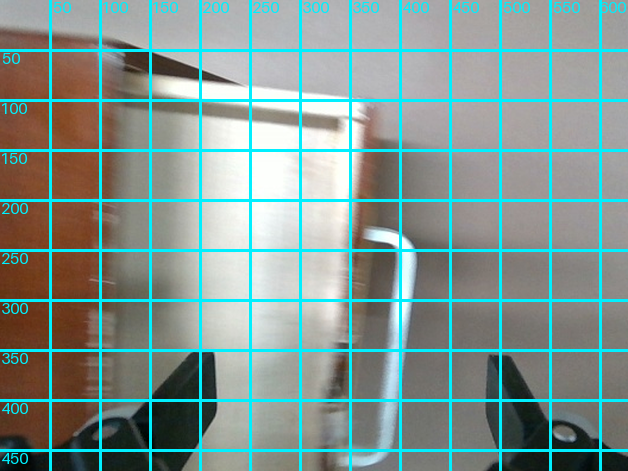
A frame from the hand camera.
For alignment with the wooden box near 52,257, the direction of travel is left.
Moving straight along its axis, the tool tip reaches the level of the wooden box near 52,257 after eight centimetres.
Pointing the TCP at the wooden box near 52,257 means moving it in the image up.
